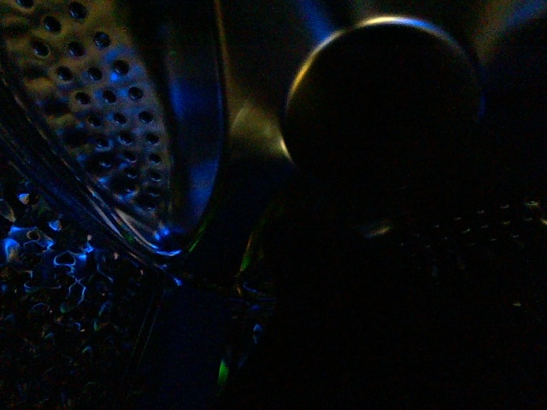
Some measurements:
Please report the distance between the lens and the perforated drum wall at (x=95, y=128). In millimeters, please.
Depth: 235 mm.
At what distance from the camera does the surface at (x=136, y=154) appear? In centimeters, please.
Maybe 24.9 cm.
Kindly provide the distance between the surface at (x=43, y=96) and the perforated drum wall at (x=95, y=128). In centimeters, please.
About 3.5 cm apart.
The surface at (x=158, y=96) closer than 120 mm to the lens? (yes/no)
No.
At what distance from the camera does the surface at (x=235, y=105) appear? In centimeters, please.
Looks like 19.4 cm.
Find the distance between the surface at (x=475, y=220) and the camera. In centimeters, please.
Depth: 27.7 cm.
